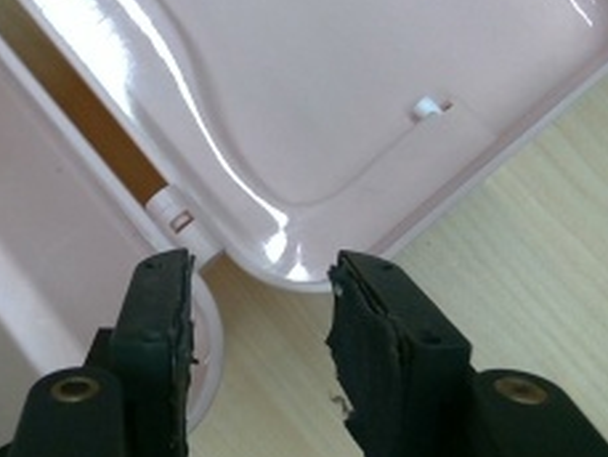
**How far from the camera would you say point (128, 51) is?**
I'd estimate 6.2 inches.

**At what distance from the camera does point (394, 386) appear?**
About 3.0 inches.

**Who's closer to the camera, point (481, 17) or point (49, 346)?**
The closer one is point (481, 17).

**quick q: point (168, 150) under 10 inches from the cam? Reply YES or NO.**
YES

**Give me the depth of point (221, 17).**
About 6.9 inches from the camera.

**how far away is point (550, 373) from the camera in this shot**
That's 10.5 inches.

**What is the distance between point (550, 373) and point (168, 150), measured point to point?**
About 7.9 inches, straight-line.

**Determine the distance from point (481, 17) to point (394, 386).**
roughly 6.0 inches

